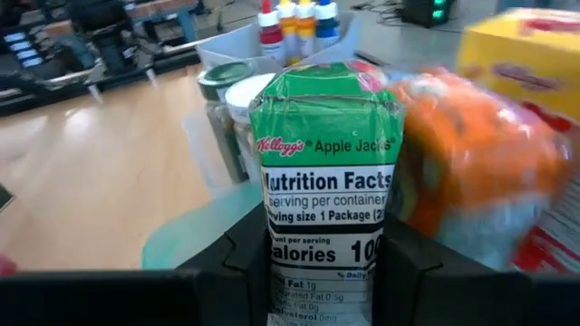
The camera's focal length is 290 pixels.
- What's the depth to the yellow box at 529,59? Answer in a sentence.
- Measured from the camera, the yellow box at 529,59 is 5.4 in away.
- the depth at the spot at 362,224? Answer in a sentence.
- From the viewpoint of this photo, the spot at 362,224 is 2.9 in away.
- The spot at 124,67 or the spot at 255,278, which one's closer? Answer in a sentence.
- Of the spot at 255,278 and the spot at 124,67, the shallower in depth is the spot at 255,278.
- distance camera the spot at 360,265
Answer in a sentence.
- From the lens, the spot at 360,265 is about 3.0 in away.
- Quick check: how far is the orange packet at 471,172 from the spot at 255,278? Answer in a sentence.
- The vector from the orange packet at 471,172 to the spot at 255,278 has a length of 2.5 in.
